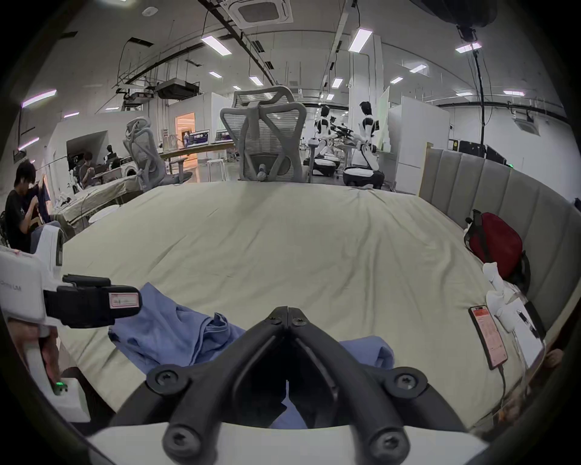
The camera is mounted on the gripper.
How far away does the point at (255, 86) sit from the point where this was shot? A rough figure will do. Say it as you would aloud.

Eighteen feet.

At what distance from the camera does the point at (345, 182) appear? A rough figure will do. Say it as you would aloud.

Nine feet.

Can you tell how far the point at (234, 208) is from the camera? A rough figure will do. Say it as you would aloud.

Two feet.

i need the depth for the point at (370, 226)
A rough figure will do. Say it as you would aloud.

Two feet.

